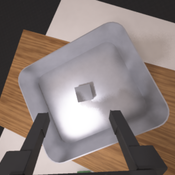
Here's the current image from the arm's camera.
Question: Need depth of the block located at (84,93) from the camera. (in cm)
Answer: 25.0 centimetres.

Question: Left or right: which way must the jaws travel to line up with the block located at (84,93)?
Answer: Going by the photo, right.

